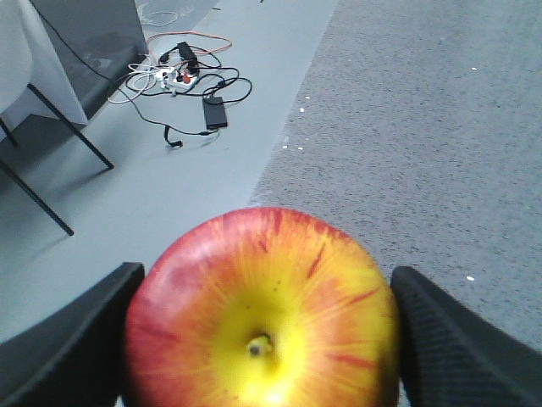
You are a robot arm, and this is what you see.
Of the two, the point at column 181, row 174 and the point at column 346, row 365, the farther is the point at column 181, row 174.
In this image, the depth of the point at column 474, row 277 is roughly 45.0 cm.
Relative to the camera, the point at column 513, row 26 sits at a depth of 79.6 cm.
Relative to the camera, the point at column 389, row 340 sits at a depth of 9.6 cm.
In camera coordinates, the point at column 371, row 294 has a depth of 9.9 cm.
